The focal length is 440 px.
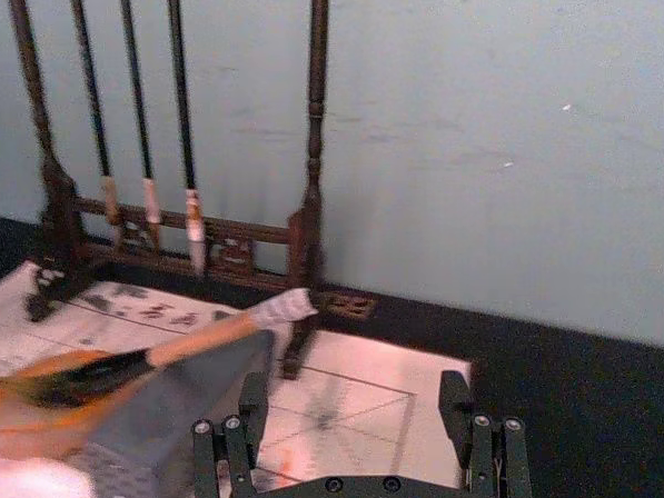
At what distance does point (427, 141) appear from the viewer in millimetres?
405

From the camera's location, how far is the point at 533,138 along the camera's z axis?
1.231 ft

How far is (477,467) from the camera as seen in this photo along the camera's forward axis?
122 mm

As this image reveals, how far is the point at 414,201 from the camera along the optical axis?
0.432m

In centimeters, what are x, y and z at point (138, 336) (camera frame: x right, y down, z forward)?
(-17.7, 8.0, 39.9)

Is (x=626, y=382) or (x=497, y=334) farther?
(x=497, y=334)

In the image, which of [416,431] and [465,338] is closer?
[416,431]

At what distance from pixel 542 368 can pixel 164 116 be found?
45.8cm

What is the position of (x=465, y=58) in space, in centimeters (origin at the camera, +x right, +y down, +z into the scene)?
(11.2, -16.1, 36.6)

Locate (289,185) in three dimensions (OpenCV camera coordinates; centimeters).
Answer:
(-4.5, -6.9, 47.1)

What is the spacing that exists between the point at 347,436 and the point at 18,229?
0.565 meters

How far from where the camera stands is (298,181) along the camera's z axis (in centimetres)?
46.6

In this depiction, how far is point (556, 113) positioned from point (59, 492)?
444mm

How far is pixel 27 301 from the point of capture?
40.4cm

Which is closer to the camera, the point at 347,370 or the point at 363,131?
the point at 347,370

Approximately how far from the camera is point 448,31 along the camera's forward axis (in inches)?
14.24

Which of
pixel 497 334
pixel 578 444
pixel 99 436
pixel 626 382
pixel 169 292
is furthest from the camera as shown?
pixel 169 292

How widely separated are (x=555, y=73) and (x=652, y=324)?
0.251 meters

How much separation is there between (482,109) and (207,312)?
31.8 centimetres

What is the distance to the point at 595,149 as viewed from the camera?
1.192ft

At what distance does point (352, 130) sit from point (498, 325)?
23.8 centimetres

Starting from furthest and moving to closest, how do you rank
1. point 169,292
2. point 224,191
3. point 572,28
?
point 224,191 → point 169,292 → point 572,28

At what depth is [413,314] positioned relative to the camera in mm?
445
